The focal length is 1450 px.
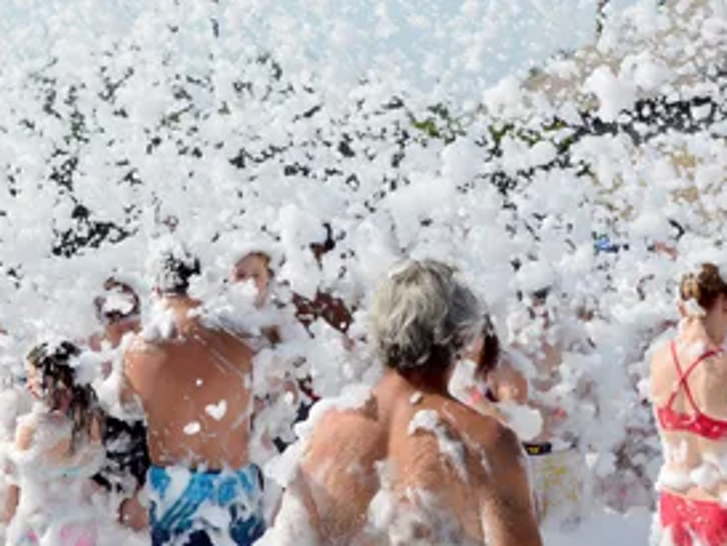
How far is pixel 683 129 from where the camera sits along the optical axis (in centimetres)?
1387

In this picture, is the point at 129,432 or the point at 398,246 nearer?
the point at 129,432

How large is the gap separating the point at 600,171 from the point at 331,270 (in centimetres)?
563

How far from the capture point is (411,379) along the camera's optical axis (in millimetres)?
2873

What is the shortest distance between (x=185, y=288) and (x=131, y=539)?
1321mm

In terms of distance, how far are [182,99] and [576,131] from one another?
5929 millimetres

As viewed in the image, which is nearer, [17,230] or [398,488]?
[398,488]

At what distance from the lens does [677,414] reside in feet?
16.3

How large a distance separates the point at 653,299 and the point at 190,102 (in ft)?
11.7

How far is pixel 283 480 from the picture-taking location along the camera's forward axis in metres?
2.97

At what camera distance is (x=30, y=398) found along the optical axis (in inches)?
259

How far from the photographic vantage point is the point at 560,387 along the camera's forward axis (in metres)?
7.11

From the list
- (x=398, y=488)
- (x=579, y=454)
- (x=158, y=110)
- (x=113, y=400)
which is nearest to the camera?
(x=398, y=488)

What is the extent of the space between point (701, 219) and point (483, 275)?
393 centimetres

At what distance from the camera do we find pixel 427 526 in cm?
282

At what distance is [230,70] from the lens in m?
9.64

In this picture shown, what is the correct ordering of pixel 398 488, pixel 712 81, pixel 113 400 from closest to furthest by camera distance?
pixel 398 488 → pixel 113 400 → pixel 712 81

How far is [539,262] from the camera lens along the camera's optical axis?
766 cm

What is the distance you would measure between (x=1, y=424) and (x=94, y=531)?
0.85 metres

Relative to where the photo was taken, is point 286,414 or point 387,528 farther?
point 286,414

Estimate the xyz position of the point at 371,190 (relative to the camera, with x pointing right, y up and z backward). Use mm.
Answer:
(49, 523, -9198)

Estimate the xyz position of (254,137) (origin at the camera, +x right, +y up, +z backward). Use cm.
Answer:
(-74, 92, -977)

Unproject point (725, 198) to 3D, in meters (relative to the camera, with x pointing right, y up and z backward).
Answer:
(2.84, 0.59, -11.58)
